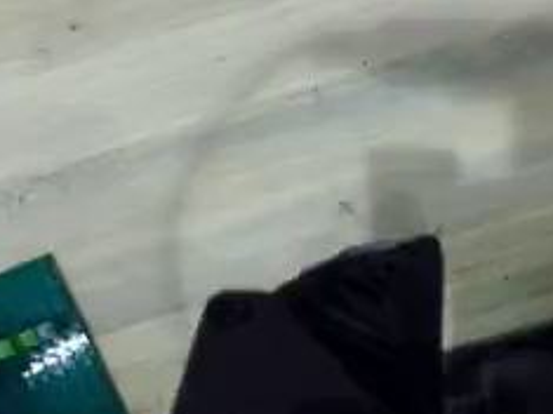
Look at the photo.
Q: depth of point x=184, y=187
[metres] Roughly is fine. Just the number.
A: 0.46
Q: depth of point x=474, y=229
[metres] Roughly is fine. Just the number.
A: 0.43
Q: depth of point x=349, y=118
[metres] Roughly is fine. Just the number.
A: 0.43
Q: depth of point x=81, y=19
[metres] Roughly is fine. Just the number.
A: 0.45
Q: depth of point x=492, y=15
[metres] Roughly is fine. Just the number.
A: 0.41
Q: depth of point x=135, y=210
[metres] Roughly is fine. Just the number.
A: 0.46
